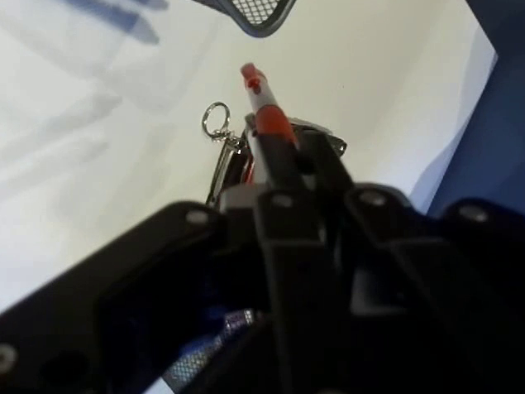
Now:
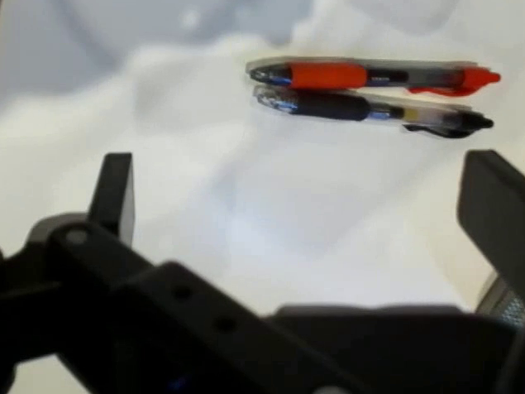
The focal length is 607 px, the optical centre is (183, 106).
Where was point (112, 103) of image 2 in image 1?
out of view
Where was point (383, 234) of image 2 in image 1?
[43, 248]
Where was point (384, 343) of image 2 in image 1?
on the gripper
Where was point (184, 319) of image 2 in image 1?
on the gripper
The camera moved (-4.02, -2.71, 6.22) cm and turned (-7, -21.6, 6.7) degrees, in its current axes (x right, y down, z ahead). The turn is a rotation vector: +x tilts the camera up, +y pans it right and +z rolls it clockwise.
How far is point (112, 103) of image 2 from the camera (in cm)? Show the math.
Match in image 1: out of view, so can't triangulate
Estimated depth ~ 23.8 cm
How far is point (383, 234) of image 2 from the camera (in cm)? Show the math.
Match in image 1: (43, 248)
Lens distortion: small
Without the rotation = (43, 248) rotated by (7, 21.6, -6.7) degrees = (288, 171)
Parallax in x = 288 - 383 = -95 px
Pixels from centre = 288 - 183 = 105 px
Depth = (focal length * move right - pixels from centre * move ahead) / parallax = (607 * (-4.02) - 105 * 6.22) / (-95) = (-2440.14 - 653.1) / (-95) = -3093.24 / (-95) = 32.6 cm
